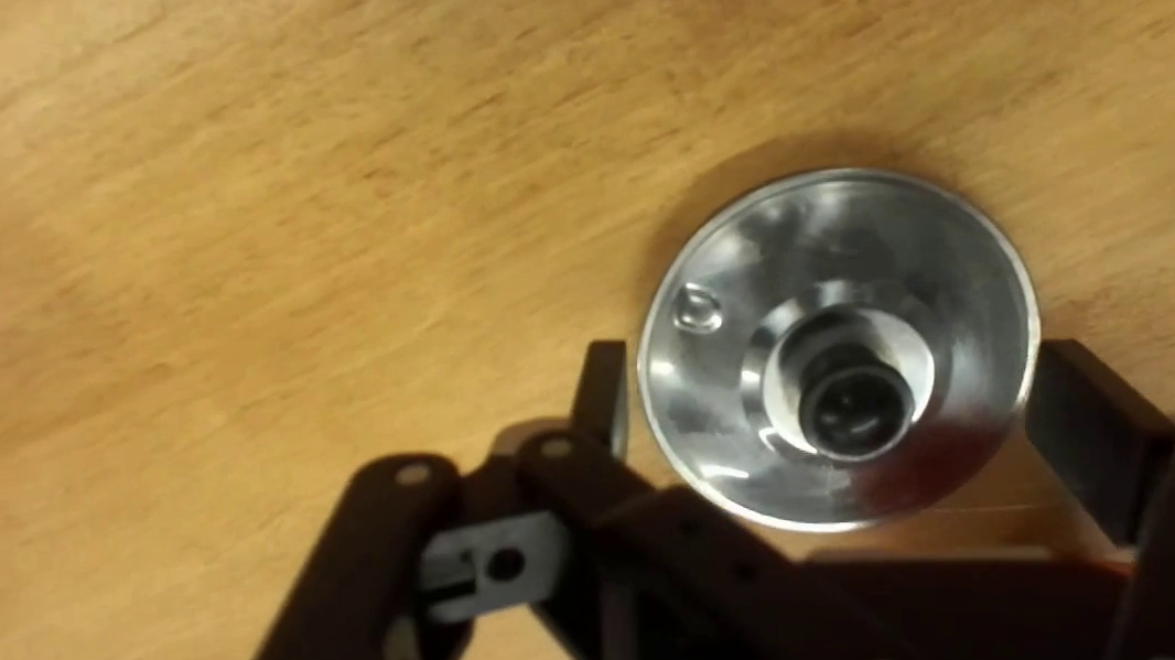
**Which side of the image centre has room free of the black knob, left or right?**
left

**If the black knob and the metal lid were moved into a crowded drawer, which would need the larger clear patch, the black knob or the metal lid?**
the metal lid

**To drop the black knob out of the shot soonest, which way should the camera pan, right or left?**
left

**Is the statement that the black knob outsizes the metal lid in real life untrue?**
yes

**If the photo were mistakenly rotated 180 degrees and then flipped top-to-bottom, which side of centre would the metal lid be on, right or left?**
left

